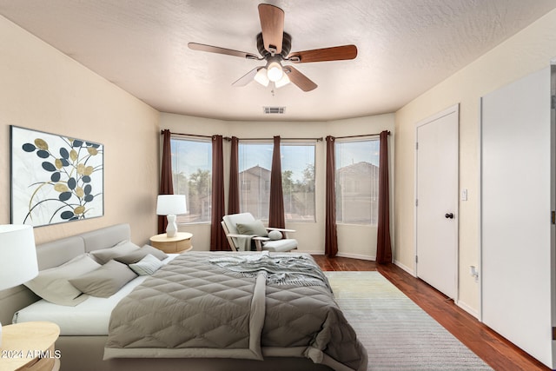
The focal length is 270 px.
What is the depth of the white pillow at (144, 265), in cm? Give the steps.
Opposite edges: (135, 272), (159, 259)
Physical size ≈ 26.1 cm
Size in pixels = sqrt((159 - 135)^2 + (272 - 259)^2) = 27 px
Depth = focal length * physical size / size in pixels = 270 * 26.1 / 27 = 261.0 cm
